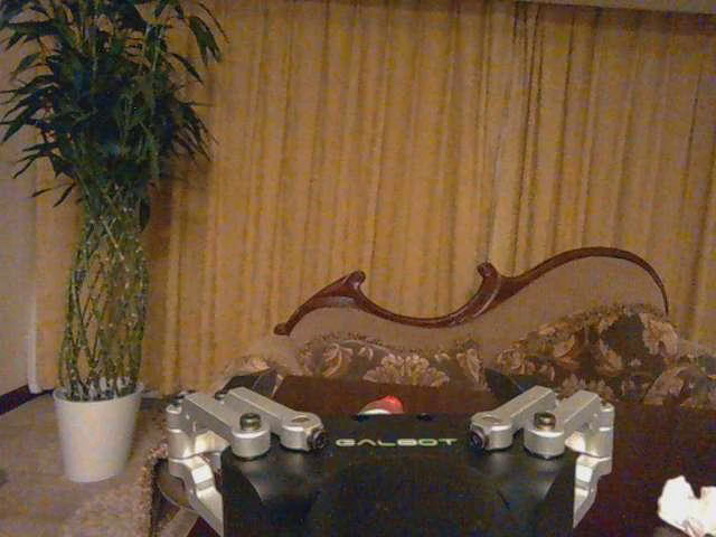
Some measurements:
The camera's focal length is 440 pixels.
distance from camera to point column 463, row 258: 2.39 m
viewer distance to point column 539, row 336: 1.69 m
point-to-point distance the tall plant at column 106, row 190–point column 463, row 258: 1.71 m
dist point column 648, row 399 to point column 451, row 17: 2.03 m
further back: point column 303, row 78 or the tall plant at column 106, row 190: Point column 303, row 78
